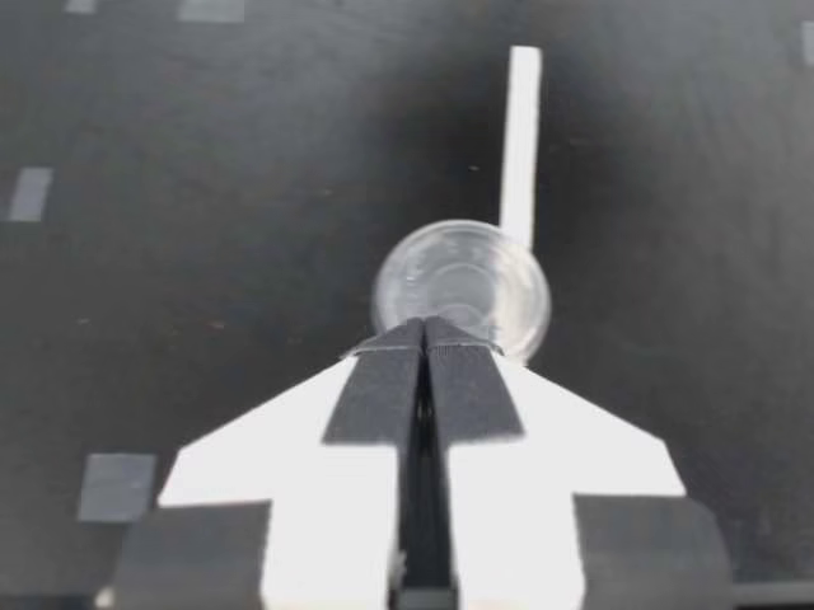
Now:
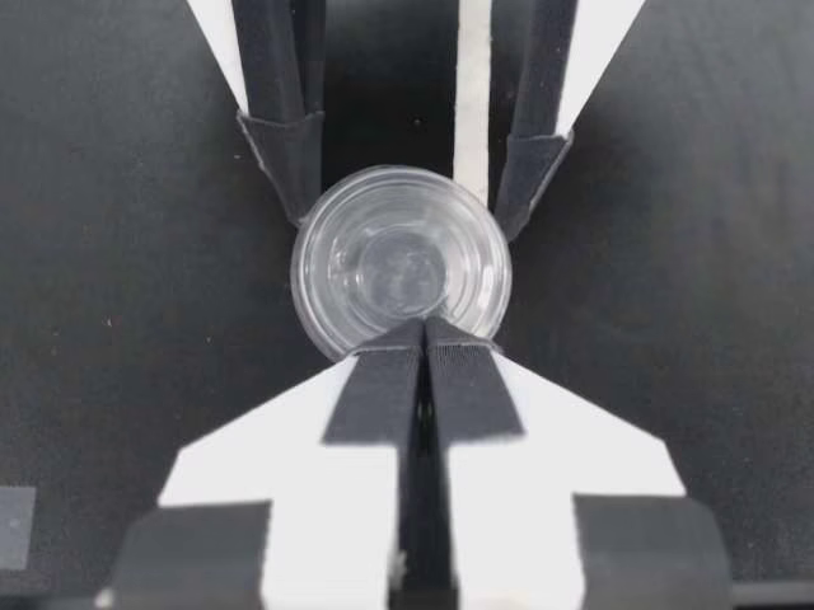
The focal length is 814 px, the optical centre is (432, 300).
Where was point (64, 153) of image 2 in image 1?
[181, 184]
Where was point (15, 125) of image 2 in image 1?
[141, 160]
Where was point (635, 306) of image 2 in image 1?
[652, 327]
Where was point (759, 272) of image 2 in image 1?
[757, 302]
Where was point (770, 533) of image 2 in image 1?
[761, 517]
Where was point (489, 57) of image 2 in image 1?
[534, 117]
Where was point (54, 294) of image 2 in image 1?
[171, 300]
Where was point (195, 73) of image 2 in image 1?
[290, 122]
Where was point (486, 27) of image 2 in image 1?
[533, 91]
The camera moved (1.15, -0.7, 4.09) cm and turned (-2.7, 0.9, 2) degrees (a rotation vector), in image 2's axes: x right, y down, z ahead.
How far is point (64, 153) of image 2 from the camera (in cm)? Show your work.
Same point in image 1: (181, 184)
Lens distortion: small
Corrected for the turn = (181, 184) rotated by (2.7, -0.9, -2) degrees = (160, 153)
Parallax in x = 160 − 64 = 96 px
Pixels from centre = 160 − 432 = -272 px
Depth = (focal length × move right − pixels from centre × move ahead) / parallax = (814 × 1.15 − (-272) × 4.09) / 96 = (936.1 − (-1112.48)) / 96 = 2048.58 / 96 = 21.3 cm
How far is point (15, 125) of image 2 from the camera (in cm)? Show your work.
Same point in image 1: (141, 160)
Lens distortion: small
Corrected for the turn = (141, 160) rotated by (2.7, -0.9, -2) degrees = (118, 130)
Parallax in x = 118 − 15 = 103 px
Pixels from centre = 118 − 432 = -314 px
Depth = (focal length × move right − pixels from centre × move ahead) / parallax = (814 × 1.15 − (-314) × 4.09) / 103 = (936.1 − (-1284.26)) / 103 = 2220.36 / 103 = 21.6 cm
